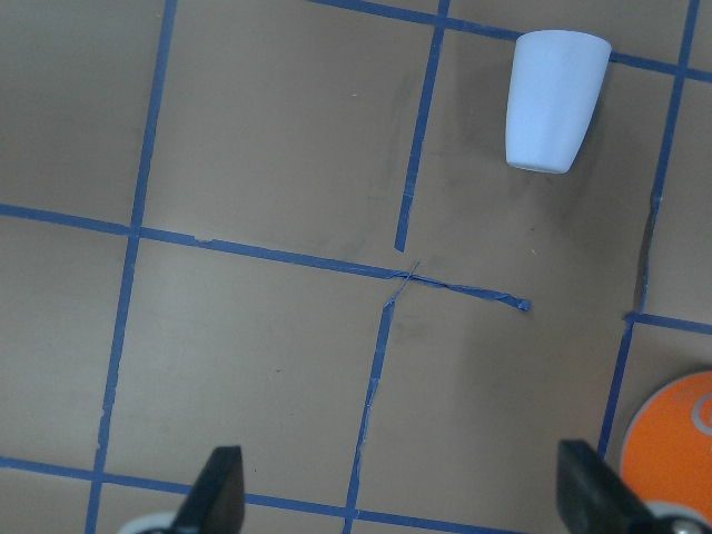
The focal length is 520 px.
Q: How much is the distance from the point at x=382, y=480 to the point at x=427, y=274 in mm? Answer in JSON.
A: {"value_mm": 210}
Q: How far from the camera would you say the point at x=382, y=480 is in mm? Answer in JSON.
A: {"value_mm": 514}
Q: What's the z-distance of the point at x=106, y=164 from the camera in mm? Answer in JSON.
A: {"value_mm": 474}
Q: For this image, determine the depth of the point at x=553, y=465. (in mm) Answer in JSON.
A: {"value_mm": 522}
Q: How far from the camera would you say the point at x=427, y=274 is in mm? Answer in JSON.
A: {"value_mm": 500}
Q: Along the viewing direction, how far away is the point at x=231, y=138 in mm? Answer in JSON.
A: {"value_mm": 479}
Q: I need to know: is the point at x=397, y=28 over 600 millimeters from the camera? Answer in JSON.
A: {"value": false}
